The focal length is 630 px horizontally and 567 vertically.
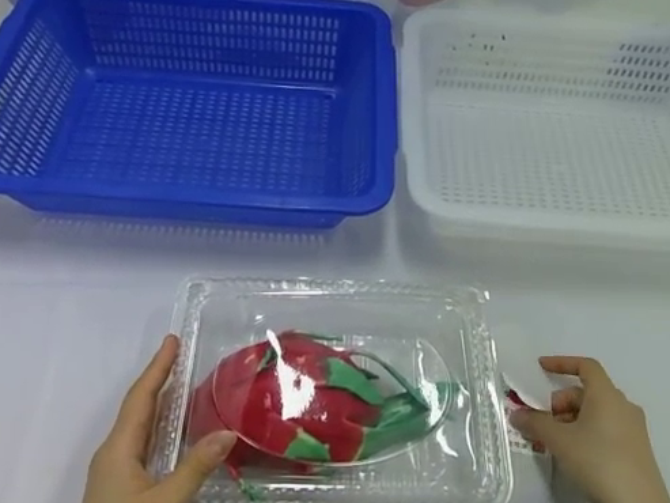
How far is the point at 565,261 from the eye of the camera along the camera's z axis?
0.577 m

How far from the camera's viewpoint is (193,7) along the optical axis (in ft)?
1.930

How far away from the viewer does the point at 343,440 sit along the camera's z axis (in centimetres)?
41.9

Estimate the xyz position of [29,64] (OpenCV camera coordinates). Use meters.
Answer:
(-0.277, -0.188, 0.552)

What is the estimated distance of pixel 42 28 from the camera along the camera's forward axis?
0.564 meters

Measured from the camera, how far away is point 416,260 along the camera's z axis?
56.8 centimetres

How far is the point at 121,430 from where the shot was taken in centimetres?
38.0

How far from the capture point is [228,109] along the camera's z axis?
0.634 metres

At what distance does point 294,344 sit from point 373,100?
0.238 m

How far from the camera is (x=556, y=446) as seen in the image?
45.9 cm

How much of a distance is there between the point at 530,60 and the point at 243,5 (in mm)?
303

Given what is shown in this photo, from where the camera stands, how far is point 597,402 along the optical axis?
0.453 meters

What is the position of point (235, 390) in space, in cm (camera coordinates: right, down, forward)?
(-6.4, 9.8, 42.5)

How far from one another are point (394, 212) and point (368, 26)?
199 millimetres

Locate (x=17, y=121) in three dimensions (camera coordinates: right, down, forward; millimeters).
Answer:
(-277, -126, 539)
